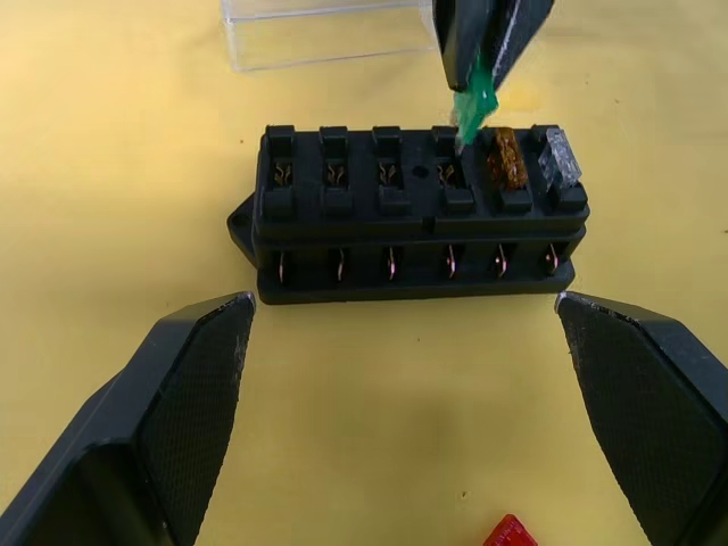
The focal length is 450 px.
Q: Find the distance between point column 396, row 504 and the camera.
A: About 117 mm
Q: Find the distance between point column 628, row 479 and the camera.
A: About 75 mm
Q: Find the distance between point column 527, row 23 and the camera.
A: About 102 mm
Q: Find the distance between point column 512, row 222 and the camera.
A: About 134 mm
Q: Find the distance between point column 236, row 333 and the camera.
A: About 92 mm
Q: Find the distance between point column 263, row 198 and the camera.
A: About 130 mm
